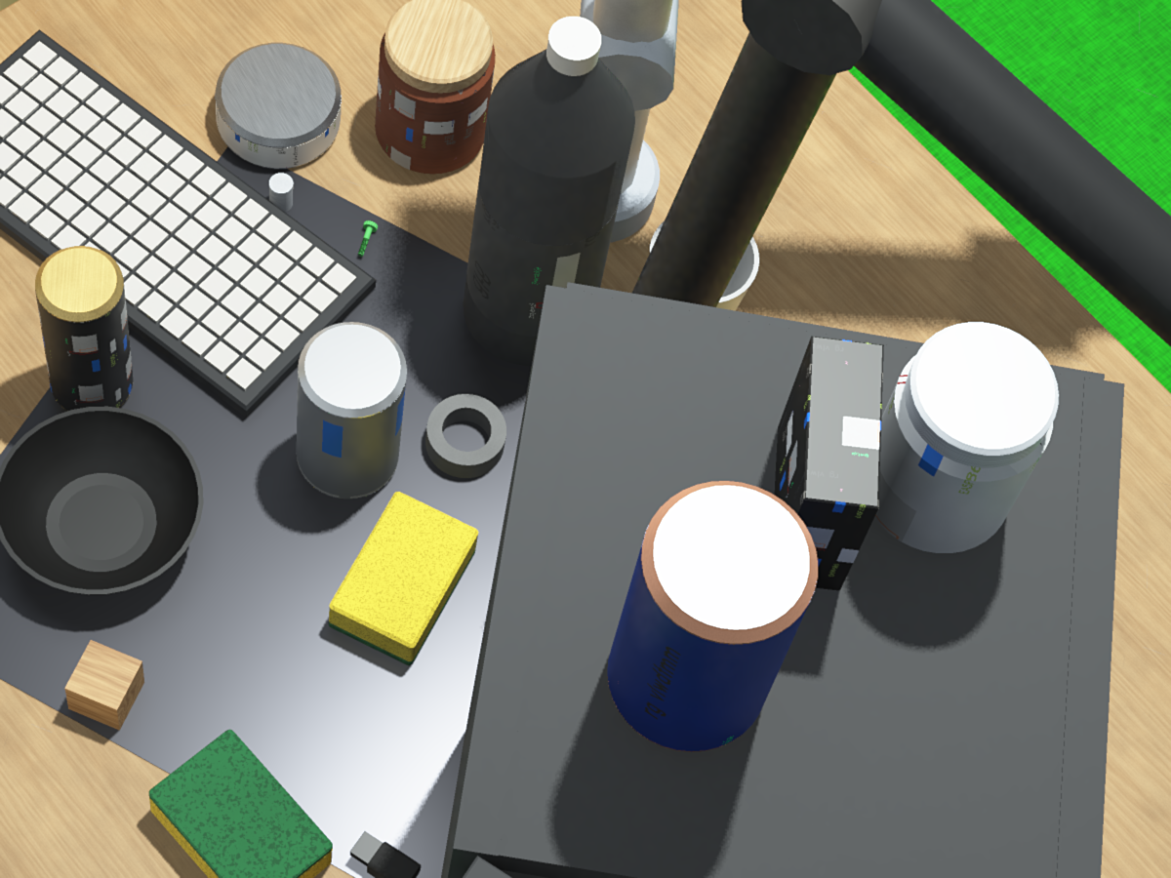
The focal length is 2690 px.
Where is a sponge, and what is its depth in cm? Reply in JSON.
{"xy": [238, 817], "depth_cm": 159.1}
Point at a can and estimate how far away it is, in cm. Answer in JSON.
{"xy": [85, 328], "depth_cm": 162.7}
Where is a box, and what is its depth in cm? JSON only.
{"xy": [833, 450], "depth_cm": 106.3}
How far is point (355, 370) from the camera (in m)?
1.632
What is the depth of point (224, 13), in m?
1.888
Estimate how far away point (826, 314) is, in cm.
182.8
